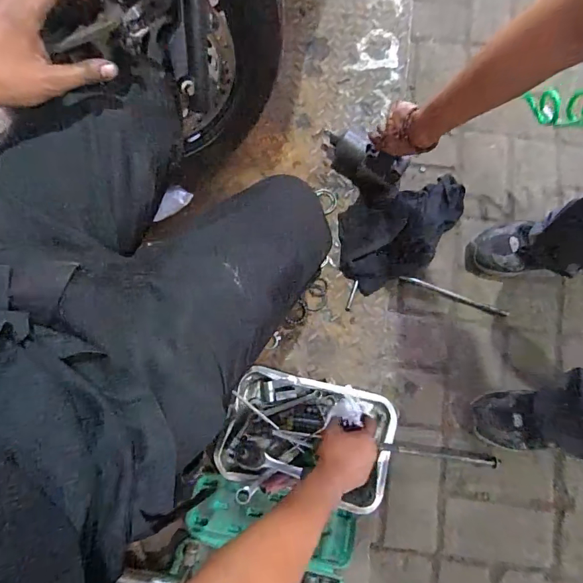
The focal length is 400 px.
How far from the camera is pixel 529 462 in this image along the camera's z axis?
0.706 meters

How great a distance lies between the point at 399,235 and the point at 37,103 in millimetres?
594

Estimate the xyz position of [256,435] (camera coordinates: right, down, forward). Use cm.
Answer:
(-6.5, 26.6, 73.5)

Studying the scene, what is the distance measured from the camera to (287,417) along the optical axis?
73.2 centimetres

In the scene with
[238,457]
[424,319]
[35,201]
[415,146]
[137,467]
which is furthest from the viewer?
[424,319]

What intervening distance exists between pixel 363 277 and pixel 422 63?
528 mm

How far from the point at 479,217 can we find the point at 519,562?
0.651 meters

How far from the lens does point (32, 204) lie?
439 mm

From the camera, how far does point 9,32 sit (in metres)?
0.382

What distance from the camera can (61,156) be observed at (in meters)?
0.449

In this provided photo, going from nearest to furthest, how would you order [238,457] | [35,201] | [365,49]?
[35,201], [238,457], [365,49]

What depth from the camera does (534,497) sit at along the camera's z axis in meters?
0.705

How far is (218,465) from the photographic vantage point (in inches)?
27.73

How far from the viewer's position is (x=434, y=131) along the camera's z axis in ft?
1.963

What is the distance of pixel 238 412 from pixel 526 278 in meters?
0.631

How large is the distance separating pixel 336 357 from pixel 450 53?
73.5 centimetres

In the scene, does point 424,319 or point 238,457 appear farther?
point 424,319

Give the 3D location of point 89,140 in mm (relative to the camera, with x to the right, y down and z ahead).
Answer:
(-233, -174, 458)

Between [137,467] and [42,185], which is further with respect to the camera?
[42,185]

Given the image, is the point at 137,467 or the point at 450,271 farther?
the point at 450,271

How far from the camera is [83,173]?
1.507 ft

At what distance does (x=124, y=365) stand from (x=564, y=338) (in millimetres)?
798

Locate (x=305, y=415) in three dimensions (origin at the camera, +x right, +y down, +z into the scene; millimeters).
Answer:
(26, 228, 732)
